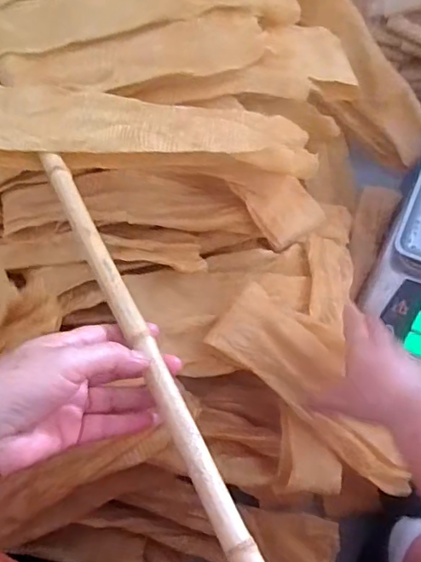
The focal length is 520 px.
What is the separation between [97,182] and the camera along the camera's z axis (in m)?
0.530

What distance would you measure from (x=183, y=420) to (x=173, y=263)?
251mm

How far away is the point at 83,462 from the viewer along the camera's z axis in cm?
49.5

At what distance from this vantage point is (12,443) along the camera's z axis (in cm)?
27.9

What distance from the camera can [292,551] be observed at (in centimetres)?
57.9

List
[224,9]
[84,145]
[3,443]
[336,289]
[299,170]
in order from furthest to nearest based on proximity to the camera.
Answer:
[336,289] > [224,9] > [299,170] > [84,145] > [3,443]

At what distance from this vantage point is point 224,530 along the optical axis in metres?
0.283

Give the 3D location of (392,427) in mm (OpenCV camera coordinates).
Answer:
(129, 104, 359)

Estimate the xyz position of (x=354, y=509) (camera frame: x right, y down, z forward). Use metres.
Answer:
(0.190, 0.300, 0.650)

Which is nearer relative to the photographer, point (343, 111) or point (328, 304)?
point (328, 304)

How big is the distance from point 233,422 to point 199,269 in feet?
0.576

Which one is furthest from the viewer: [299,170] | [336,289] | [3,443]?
[336,289]

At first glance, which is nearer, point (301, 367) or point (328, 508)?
point (301, 367)

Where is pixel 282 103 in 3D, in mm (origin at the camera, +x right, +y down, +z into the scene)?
(94, -228, 737)

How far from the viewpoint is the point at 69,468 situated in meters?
0.494

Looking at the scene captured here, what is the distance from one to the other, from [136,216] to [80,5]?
0.228 meters

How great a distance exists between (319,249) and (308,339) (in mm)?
193

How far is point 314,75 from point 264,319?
0.281 metres

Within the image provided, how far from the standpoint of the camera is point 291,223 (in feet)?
1.875

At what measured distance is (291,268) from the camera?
2.147ft

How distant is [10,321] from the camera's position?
494 mm

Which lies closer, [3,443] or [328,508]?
[3,443]

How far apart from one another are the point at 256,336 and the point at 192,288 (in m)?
0.087
